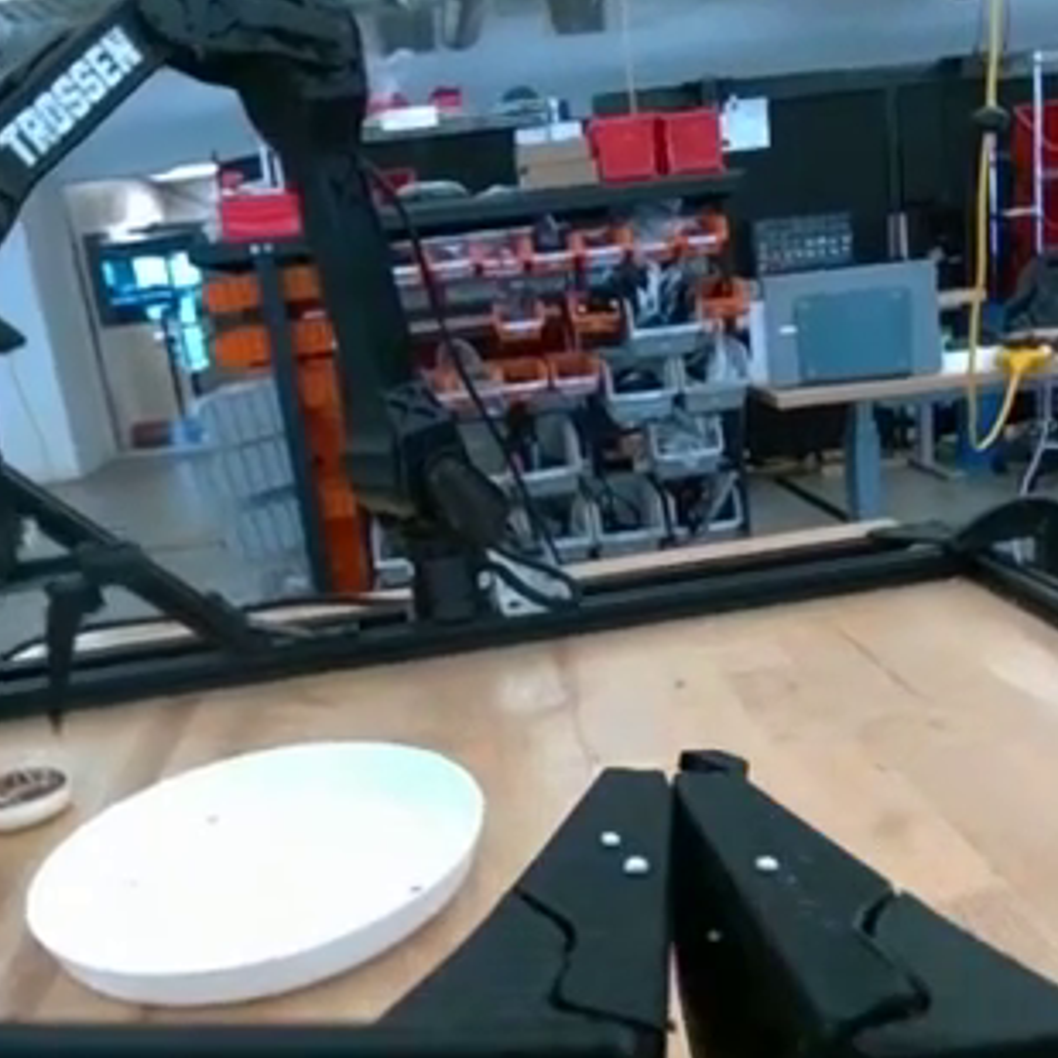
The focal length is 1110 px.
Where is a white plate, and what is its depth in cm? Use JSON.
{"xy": [265, 871], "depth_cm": 48.8}
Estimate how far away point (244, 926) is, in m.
0.446
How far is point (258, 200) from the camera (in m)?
2.183
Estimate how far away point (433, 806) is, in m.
0.505
